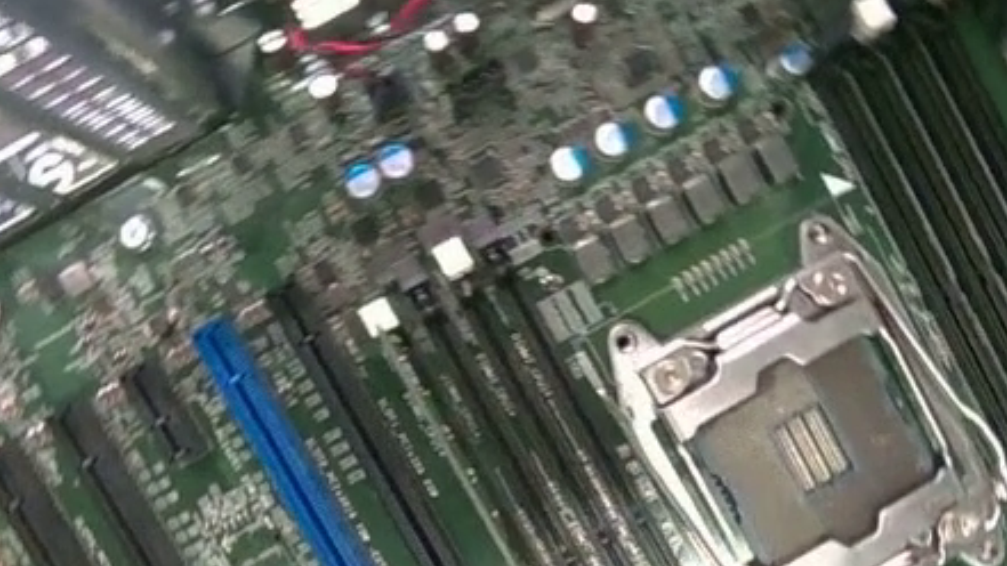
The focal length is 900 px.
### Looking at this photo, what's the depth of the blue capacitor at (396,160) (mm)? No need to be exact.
213

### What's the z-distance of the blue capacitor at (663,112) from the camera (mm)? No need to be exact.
215

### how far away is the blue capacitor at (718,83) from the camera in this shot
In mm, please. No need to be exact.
216

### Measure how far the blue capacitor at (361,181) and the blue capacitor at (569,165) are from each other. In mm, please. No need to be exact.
50

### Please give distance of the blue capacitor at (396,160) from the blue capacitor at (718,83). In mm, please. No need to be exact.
79

